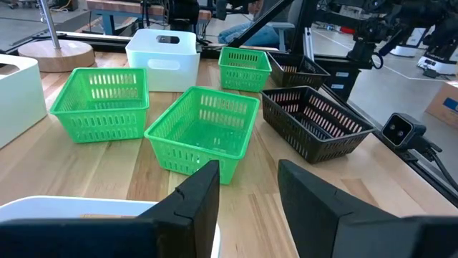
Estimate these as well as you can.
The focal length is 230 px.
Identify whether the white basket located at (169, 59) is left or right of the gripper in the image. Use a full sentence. With respect to the fingers, the white basket located at (169, 59) is located on the left.
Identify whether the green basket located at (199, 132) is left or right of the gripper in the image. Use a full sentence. With respect to the fingers, the green basket located at (199, 132) is located on the left.
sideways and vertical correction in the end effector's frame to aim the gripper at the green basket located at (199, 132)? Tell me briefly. The gripper should go 61mm left and 73mm down.
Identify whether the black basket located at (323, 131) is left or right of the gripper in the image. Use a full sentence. With respect to the fingers, the black basket located at (323, 131) is located on the right.
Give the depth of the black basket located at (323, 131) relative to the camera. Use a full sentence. Measured from the camera, the black basket located at (323, 131) is 413mm away.
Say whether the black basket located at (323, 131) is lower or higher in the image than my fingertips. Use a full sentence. In the image, the black basket located at (323, 131) appears higher than the fingertips.
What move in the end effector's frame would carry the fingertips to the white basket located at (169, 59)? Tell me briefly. You'd move 127mm left, 33mm up and 359mm forward.
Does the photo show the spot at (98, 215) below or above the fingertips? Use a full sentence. The spot at (98, 215) appears below the fingertips in the photo.
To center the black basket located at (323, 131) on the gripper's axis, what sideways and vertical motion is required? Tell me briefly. It's 155mm right and 86mm down in the gripper's frame.
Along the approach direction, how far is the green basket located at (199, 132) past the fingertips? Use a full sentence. The remaining forward travel before the fingers are even with the green basket located at (199, 132) is 248mm.
